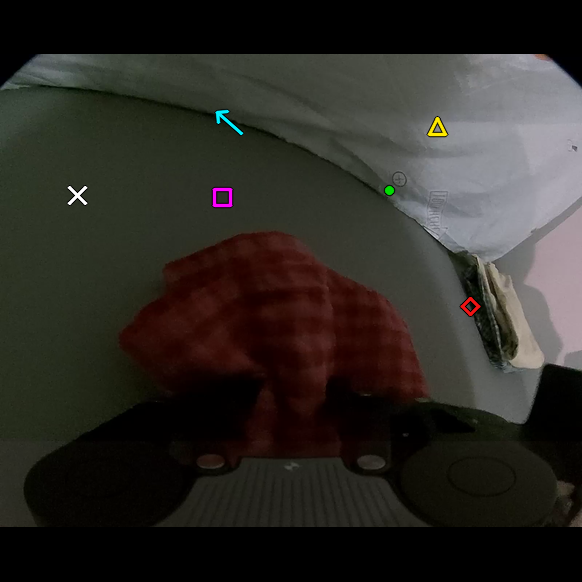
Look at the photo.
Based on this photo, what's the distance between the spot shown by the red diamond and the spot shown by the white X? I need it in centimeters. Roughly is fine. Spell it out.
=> sixty-six centimetres
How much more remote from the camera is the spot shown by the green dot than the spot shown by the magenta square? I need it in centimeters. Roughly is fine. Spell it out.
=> twenty centimetres
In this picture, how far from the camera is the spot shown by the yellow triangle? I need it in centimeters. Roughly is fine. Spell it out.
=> twenty-eight centimetres
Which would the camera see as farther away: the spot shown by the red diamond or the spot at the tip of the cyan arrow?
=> the spot shown by the red diamond
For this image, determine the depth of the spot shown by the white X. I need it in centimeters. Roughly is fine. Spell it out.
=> fifteen centimetres
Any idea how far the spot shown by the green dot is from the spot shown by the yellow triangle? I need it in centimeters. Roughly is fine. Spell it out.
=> sixteen centimetres
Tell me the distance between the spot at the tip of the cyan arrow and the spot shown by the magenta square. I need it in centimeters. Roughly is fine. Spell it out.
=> sixteen centimetres
